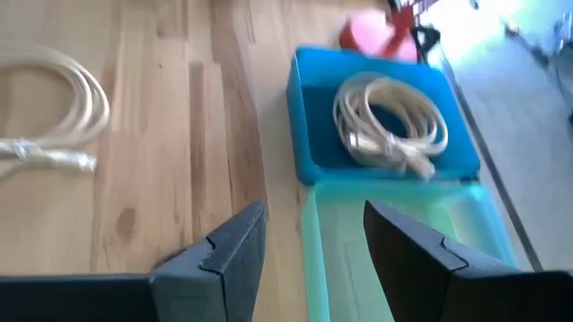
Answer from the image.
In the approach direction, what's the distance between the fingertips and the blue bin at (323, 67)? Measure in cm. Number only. 33.8
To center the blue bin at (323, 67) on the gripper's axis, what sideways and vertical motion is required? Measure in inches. 1.4 right, 1.5 up
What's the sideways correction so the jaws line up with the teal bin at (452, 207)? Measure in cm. 22.3 right
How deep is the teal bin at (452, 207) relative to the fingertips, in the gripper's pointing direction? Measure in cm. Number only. 27.4
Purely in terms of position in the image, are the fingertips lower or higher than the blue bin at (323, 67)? lower
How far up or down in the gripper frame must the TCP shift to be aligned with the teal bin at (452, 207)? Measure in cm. 15.2 down
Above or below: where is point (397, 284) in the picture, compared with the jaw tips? below
